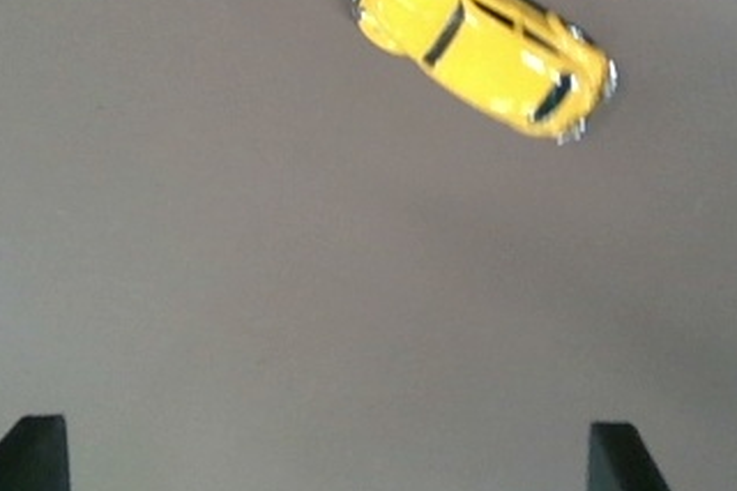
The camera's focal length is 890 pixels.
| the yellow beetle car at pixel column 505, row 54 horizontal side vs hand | right |
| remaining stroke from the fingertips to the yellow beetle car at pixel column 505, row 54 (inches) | 7.4 |
